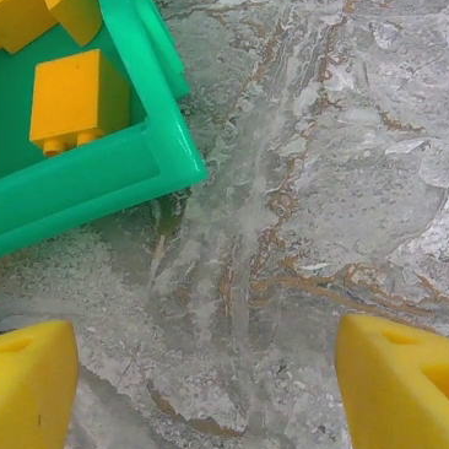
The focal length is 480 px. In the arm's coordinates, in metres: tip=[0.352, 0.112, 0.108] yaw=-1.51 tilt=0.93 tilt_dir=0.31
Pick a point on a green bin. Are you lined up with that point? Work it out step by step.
Green bin: at (163, 160)
Spot straight below the gripper: (286, 360)
Error right in the picture ≈ -0.031 m
Error up in the picture ≈ 0.066 m
Picture right, in the arm's axes = (cos(yaw), sin(yaw)) = (cos(-1.51), sin(-1.51)) = (0.061, -0.998)
Picture up, in the arm's axes = (-sin(yaw), cos(yaw)) = (0.998, 0.061)
Move = error right · picture right + error up · picture up = -0.031 · (0.061, -0.998) + 0.066 · (0.998, 0.061) = (0.064, 0.035) m
Goal = tip + move = (0.352, 0.112) + (0.064, 0.035) = (0.416, 0.147) m
Distance to move = √(0.064² + 0.035²) = 0.073 m
Lined up (within 0.02 m)? 0.073 ≥ 0.02, so no
